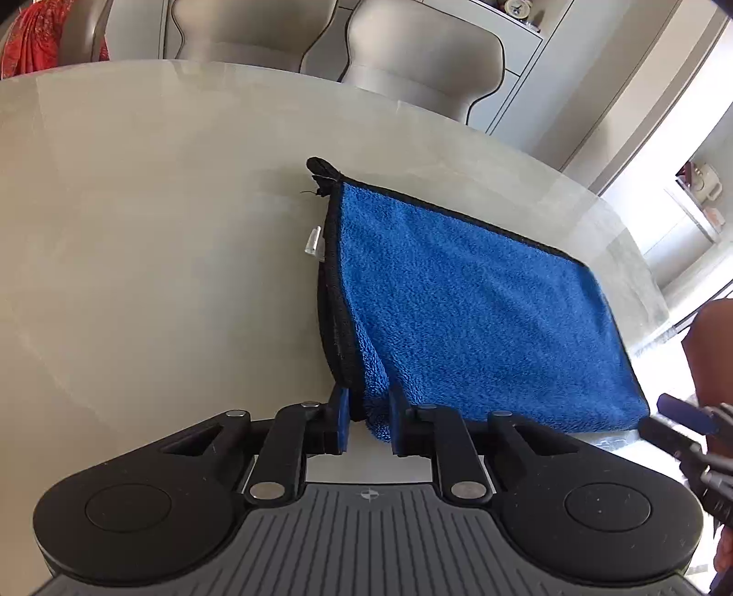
[request] How far into the scene is the spot at pixel (116, 423), counting from the camera? I need it in cm.
[reply] 12.3 centimeters
[request] How far into the scene is the spot at pixel (486, 360), counting from the camera? I need it in cm.
[reply] 19.5 centimeters
[request] Figure out whether the blue microfibre towel at (481, 312) or the spot at pixel (255, 306) is nearer the camera.
[reply] The spot at pixel (255, 306)
